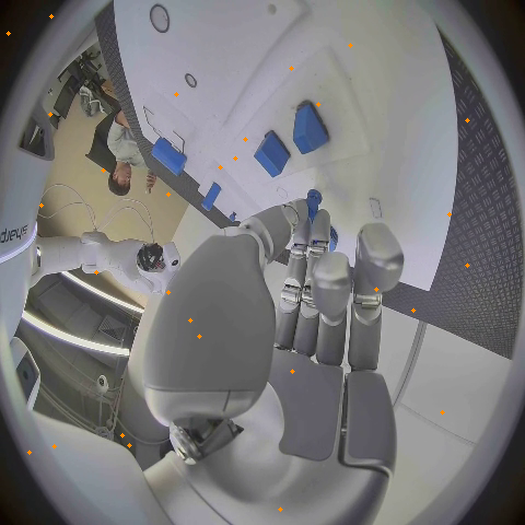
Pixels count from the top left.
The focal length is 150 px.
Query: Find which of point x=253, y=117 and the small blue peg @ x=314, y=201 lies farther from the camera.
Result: the small blue peg @ x=314, y=201
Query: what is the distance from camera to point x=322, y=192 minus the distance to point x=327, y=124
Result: 6.2 cm
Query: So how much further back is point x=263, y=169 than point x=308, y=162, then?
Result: 4.9 cm
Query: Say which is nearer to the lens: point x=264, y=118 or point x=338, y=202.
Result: point x=264, y=118
